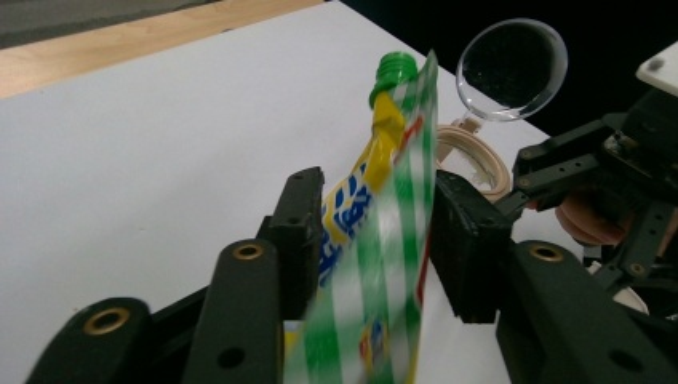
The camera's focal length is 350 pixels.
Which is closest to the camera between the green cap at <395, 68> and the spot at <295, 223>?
the spot at <295, 223>
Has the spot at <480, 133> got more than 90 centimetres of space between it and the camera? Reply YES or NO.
NO
